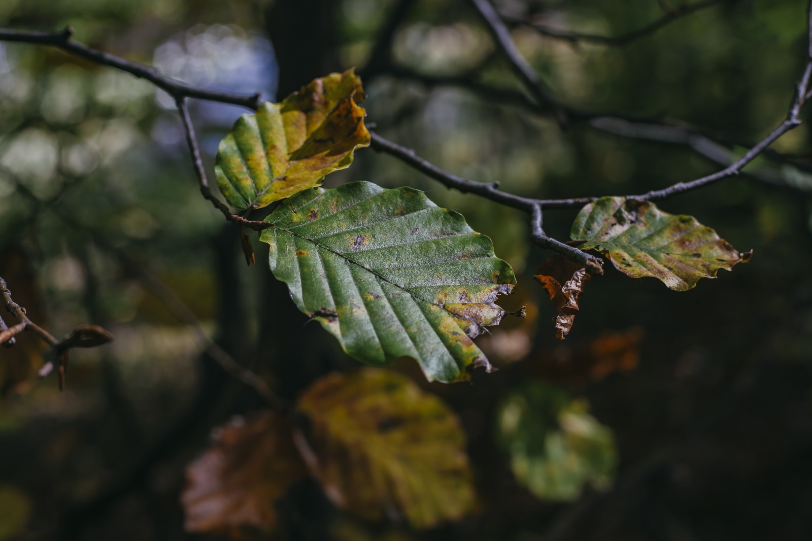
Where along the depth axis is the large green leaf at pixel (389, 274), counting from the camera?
Its depth is about 18 cm.
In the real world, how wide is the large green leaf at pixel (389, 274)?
Around 5 cm, I'd say.
